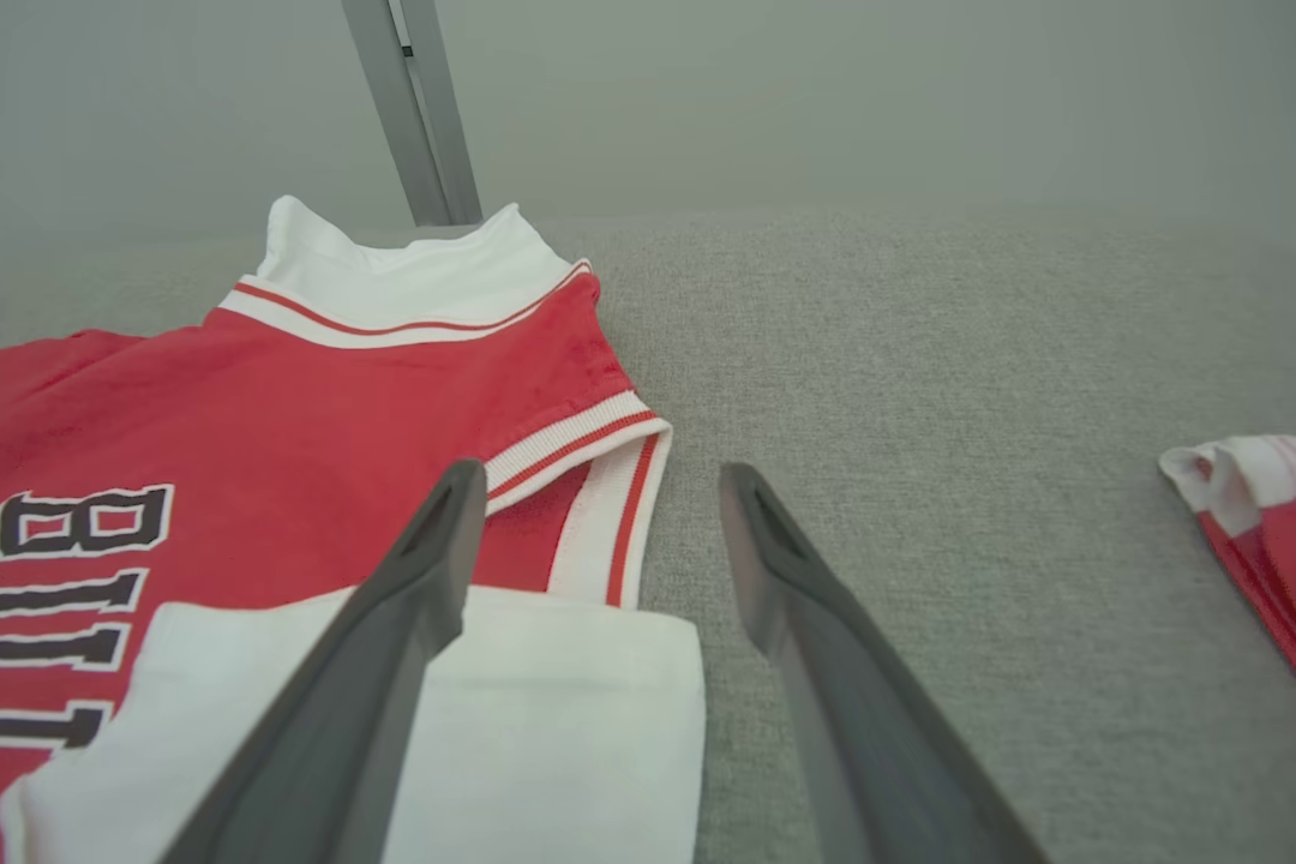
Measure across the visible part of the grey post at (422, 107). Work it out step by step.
Physical size ~ 7.8 cm
Opposite edges: (379, 118), (455, 100)
Apparent size = sqrt((455 - 379)**2 + (118 - 100)**2) = 78 px
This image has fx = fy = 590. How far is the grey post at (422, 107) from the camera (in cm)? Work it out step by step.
Depth = focal length * physical size / apparent size = 590 * 7.8 / 78 = 59.0 cm
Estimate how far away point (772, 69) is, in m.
0.510
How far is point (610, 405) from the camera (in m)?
0.171
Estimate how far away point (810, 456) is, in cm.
17.3
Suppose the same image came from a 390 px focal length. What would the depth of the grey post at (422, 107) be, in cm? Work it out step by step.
Depth = focal length * physical size / apparent size = 390 * 7.8 / 78 = 39.0 cm
